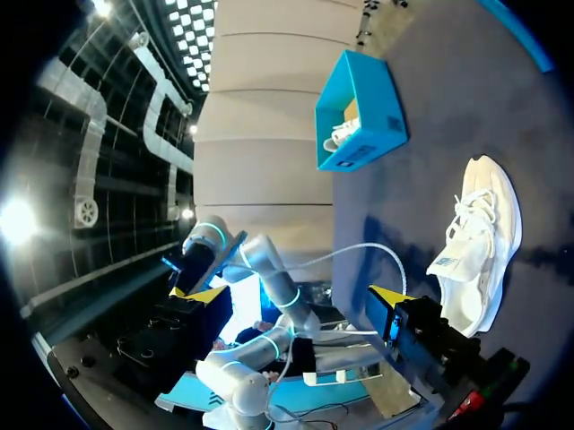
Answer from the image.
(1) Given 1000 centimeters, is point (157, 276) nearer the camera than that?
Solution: yes
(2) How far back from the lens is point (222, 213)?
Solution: 185.4 centimeters
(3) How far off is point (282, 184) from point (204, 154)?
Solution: 88.2 centimeters
